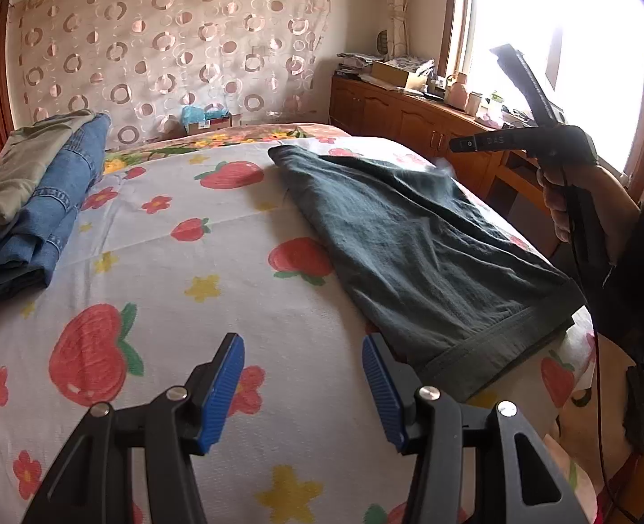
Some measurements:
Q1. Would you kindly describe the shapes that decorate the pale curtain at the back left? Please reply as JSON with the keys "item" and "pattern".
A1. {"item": "curtain", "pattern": "circles and rings"}

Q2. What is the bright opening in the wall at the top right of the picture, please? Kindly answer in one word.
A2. Window

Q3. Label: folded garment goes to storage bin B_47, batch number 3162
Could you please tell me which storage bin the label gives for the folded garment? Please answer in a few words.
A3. Storage bin B_47

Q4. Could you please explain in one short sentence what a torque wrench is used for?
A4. A torque wrench is used to tighten a bolt or nut to a specific torque.

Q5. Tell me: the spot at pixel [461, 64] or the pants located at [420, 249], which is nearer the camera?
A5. pants located at [420, 249]

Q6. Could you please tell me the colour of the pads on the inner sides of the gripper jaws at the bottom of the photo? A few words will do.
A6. Blue

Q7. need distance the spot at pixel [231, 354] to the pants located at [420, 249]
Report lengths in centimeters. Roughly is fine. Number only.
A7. 18

